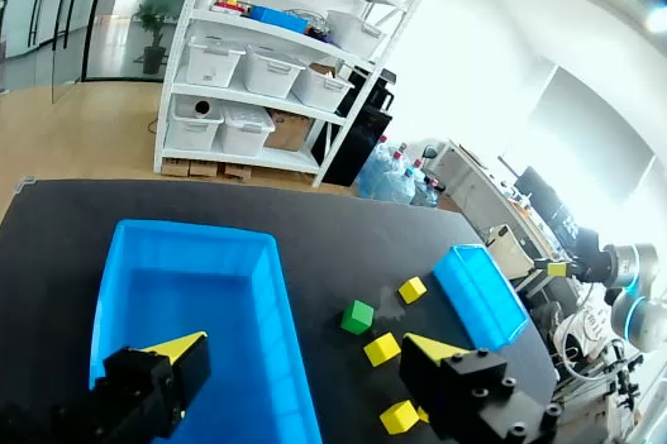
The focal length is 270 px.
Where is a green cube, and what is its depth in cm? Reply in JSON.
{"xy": [358, 316], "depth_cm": 31.8}
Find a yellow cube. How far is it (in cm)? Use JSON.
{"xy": [384, 348], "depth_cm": 29.9}
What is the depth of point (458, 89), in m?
2.134
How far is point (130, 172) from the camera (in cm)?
128.1
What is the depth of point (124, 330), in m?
0.213
